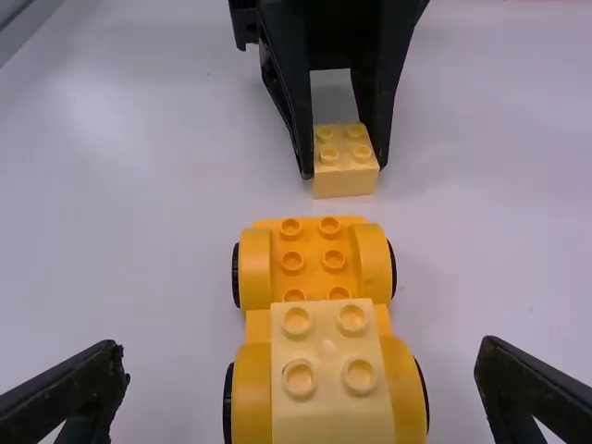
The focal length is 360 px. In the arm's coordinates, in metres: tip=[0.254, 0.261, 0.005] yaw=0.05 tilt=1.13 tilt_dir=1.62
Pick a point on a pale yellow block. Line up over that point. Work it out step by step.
Pale yellow block: at (328, 371)
Where the gripper would land: (299, 366)
Gap right in the image: about 0.008 m
Gap up in the image: about -0.001 m
Image right, in the arm's axes = (cos(yaw), sin(yaw)) = (cos(0.05), sin(0.05)) = (0.999, 0.050)
Image up, in the arm's axes = (-sin(yaw), cos(yaw)) = (-0.050, 0.999)
Move = gap right * image right + gap up * image up = 0.008 * (0.999, 0.050) + (-0.001) * (-0.050, 0.999) = (0.008, -0.001) m
Target = tip + move = (0.254, 0.261) + (0.008, -0.001) = (0.262, 0.260) m
Distance to move = sqrt(0.008^2 + (-0.001)^2) = 0.008 m
Lined up before moving (within 0.02 m)? 0.008 < 0.02, so yes
